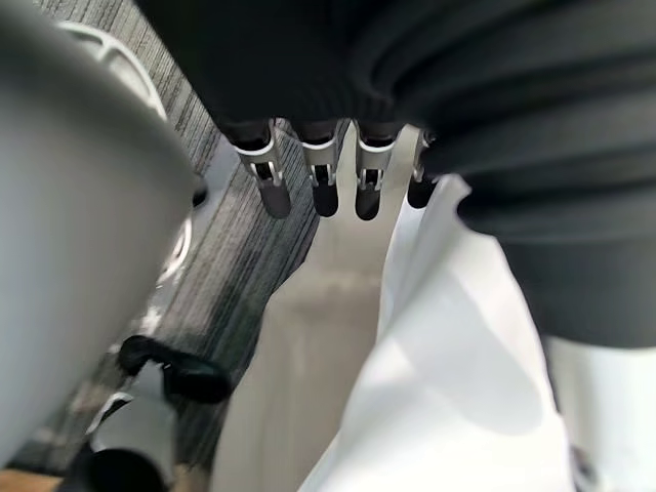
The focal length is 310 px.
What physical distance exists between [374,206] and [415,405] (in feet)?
0.32

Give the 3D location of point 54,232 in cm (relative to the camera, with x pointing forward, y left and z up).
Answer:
(8.2, 7.5, 0.6)

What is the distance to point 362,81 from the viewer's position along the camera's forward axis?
0.211 feet

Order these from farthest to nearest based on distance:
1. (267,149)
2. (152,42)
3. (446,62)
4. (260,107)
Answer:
1. (152,42)
2. (267,149)
3. (260,107)
4. (446,62)

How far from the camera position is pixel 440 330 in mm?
140

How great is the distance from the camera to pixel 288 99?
7.7 centimetres

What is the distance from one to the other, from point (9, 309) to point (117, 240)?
3.3 centimetres

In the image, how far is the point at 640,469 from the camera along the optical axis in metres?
0.07

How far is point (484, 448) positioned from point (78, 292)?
0.16m

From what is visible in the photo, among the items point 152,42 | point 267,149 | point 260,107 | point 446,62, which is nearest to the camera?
point 446,62

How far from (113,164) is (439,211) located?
130 mm

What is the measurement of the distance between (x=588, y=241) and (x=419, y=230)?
0.12 meters

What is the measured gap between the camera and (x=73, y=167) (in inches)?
3.28

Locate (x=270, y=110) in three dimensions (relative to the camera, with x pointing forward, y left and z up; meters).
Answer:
(0.082, 0.018, 0.038)

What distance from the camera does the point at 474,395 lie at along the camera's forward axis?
5.13 inches

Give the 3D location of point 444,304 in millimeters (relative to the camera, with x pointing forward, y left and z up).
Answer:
(141, -49, -23)

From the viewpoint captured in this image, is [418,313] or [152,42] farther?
[152,42]

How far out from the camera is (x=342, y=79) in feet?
0.22

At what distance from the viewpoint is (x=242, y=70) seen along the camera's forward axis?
7.0 cm

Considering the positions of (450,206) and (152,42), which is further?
(152,42)

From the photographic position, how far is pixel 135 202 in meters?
0.10

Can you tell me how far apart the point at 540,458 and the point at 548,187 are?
0.13m

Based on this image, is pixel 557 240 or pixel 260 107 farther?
pixel 260 107
